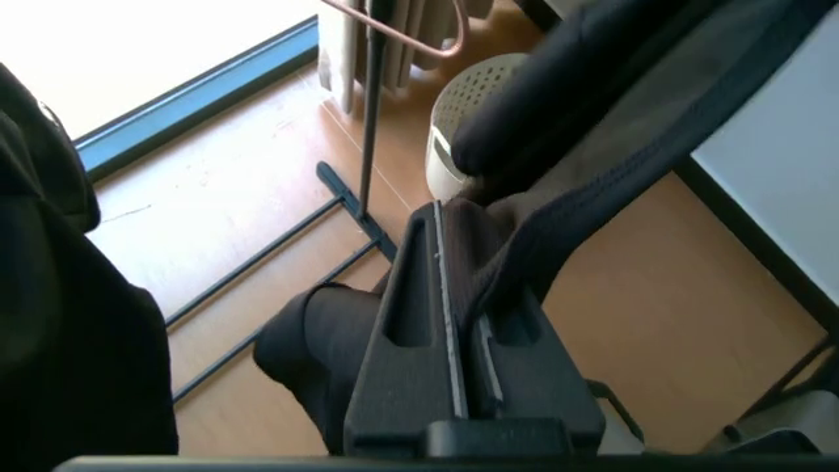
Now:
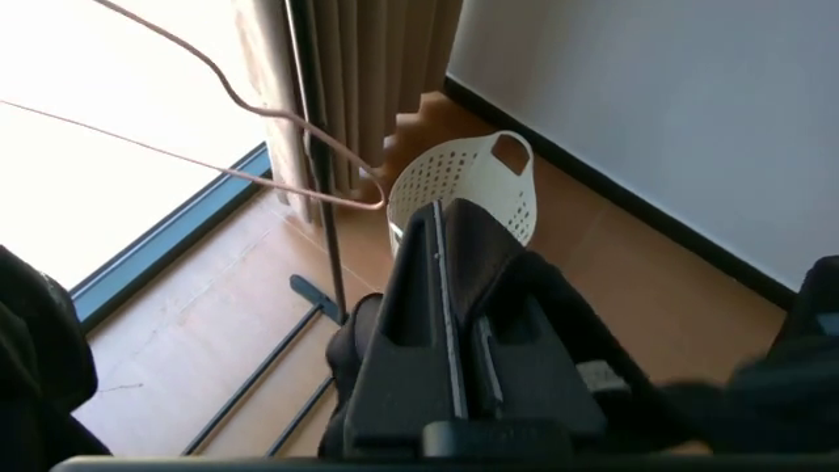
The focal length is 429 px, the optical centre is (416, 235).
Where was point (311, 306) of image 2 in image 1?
[332, 196]
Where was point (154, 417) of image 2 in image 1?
[165, 267]
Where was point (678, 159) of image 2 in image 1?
[756, 129]
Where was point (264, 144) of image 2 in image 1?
[315, 18]
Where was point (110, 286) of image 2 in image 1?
[139, 132]
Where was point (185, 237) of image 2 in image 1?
[219, 99]
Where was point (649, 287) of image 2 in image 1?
[677, 258]
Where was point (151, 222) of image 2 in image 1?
[187, 75]
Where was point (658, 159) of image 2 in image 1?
[734, 125]
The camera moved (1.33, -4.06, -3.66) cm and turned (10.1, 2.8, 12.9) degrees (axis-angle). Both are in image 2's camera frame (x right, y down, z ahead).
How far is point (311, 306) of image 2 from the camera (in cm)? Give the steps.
Match in image 1: (332, 196)
Lens distortion: small
Without the rotation = (332, 196) rotated by (-10.1, -2.8, -12.9) degrees = (312, 294)
Shift in y = 294 − 306 = -12 px
Pixels from centre = 294 − 235 = 59 px
Depth = (focal length × move down − pixels from centre × move ahead) ÷ shift = (429 × (-4.06) − 59 × (-3.66)) ÷ (-12) = (-1741.74 − (-215.94)) ÷ (-12) = -1525.8 ÷ (-12) = 127.1 cm
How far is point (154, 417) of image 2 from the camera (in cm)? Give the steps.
Match in image 1: (165, 267)
Lens distortion: small
Without the rotation = (165, 267) rotated by (-10.1, -2.8, -12.9) degrees = (148, 409)
Shift in y = 409 − 417 = -8 px, too small to triangulate
Estimated depth ≈ 107.0 cm
